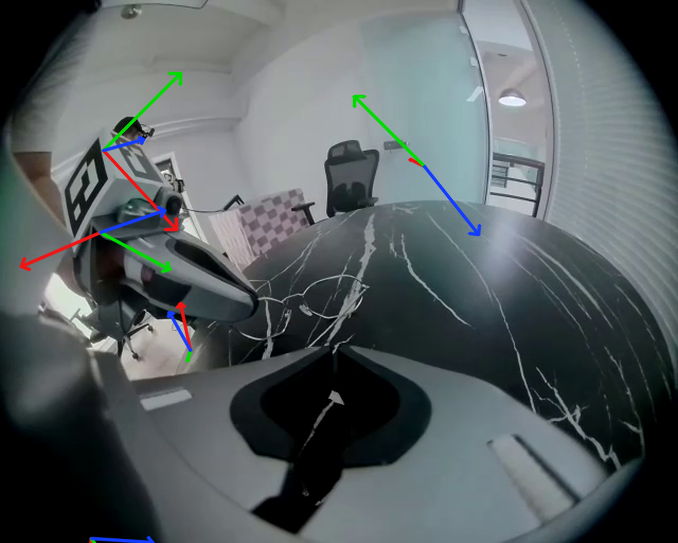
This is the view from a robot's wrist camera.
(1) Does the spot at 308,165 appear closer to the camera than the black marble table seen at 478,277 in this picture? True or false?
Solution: False.
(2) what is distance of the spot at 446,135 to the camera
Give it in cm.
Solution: 96
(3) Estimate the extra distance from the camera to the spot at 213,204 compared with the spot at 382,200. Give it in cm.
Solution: 42
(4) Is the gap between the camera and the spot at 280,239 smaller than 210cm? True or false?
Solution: True.
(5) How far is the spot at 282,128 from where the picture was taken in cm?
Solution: 153
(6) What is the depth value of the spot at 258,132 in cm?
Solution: 167
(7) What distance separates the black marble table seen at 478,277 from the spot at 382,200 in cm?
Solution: 155
